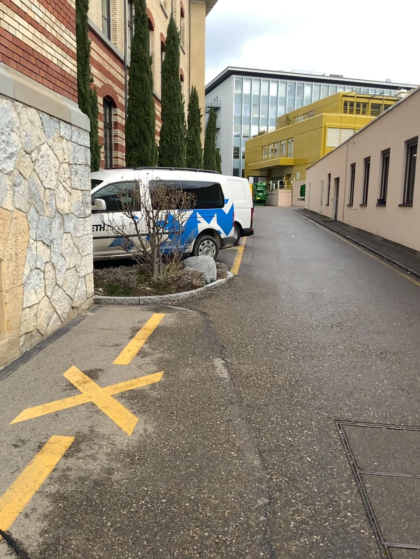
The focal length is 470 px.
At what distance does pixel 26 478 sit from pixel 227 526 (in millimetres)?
1072

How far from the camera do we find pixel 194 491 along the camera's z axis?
7.82ft

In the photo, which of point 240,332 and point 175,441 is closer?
point 175,441

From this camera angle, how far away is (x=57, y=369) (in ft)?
12.6

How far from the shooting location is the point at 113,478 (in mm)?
2457

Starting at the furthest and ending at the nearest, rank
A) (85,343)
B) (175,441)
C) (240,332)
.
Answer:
(240,332) → (85,343) → (175,441)

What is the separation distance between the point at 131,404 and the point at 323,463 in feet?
4.48

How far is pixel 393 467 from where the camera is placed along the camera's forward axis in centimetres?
267

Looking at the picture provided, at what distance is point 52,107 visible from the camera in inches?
180

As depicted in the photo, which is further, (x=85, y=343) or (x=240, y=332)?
(x=240, y=332)

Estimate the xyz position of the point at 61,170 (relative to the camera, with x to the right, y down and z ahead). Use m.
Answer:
(-1.56, -1.09, 4.89)

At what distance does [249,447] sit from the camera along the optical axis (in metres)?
2.81

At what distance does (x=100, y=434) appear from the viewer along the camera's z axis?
2873mm

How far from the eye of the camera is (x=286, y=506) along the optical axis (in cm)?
231

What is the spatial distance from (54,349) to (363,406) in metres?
2.72

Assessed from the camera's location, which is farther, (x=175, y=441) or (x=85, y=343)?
(x=85, y=343)

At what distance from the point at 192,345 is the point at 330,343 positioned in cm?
139

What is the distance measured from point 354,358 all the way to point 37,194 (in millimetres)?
3337

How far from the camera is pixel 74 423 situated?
2.98m

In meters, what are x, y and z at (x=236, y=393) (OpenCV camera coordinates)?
(0.21, 0.92, 3.56)

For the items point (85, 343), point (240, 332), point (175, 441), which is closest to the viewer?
point (175, 441)

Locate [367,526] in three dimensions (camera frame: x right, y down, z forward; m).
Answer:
(0.75, 1.19, 2.19)

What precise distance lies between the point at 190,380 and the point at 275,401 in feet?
2.36
